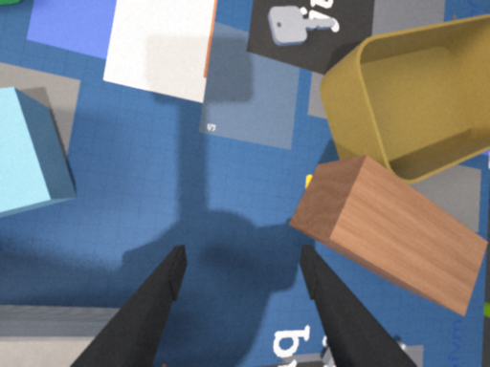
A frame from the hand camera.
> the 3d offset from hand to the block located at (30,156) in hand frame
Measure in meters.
Along the gripper's own axes, the block located at (30,156) is offset from the fingertips by 0.100 metres to the left, 0.064 metres up and 0.003 metres back.
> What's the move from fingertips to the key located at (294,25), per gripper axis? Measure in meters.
Expressed in the hand's own frame, the displacement to the key located at (294,25) is 0.040 metres to the right, 0.136 metres up and 0.100 metres forward.
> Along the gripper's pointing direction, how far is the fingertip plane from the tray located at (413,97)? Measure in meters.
In the gripper's forward direction, the gap from the tips to the tray measures 0.108 metres.
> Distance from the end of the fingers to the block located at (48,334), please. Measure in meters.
Distance from the claw tips to the block located at (48,334) is estimated at 0.100 metres.
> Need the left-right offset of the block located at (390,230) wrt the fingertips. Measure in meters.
The left-right offset of the block located at (390,230) with respect to the end effector is 0.086 metres to the right.
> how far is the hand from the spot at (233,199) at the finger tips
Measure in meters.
Distance from the fingertips to the spot at (233,199): 0.039 metres.
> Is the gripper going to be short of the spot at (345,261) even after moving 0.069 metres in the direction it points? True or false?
False
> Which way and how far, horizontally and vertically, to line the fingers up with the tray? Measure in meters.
The gripper is lined up with the tray once it moves 0.156 metres to the right and 0.083 metres up.
